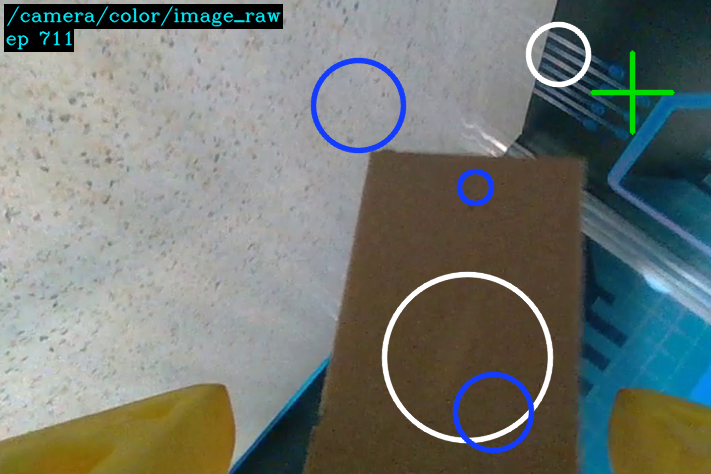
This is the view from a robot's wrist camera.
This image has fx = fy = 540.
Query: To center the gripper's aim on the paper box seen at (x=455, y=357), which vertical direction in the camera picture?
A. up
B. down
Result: A
